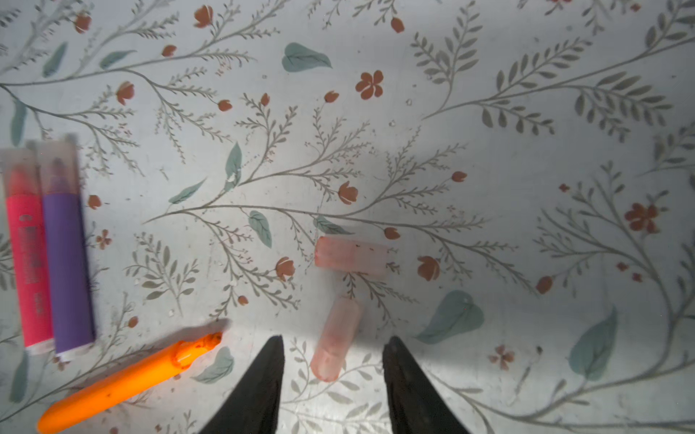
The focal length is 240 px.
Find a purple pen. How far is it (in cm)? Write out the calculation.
Position in the image: (71, 303)
Edges: (55, 141), (76, 354)
Apparent size = sqrt((76 - 55)**2 + (354 - 141)**2) = 214 px
Physical size ~ 13.3 cm
Depth = focal length * physical size / apparent size = 240 * 13.3 / 214 = 14.9 cm
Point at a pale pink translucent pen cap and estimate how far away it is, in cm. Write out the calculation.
Position in the image: (346, 311)
Edges: (320, 379), (352, 299)
Apparent size = sqrt((352 - 320)**2 + (379 - 299)**2) = 86 px
Physical size ~ 4.3 cm
Depth = focal length * physical size / apparent size = 240 * 4.3 / 86 = 12.0 cm
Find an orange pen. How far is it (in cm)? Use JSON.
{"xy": [170, 360], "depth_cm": 13.0}
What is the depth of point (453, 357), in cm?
11.8
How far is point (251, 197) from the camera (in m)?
0.146
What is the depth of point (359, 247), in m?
0.122
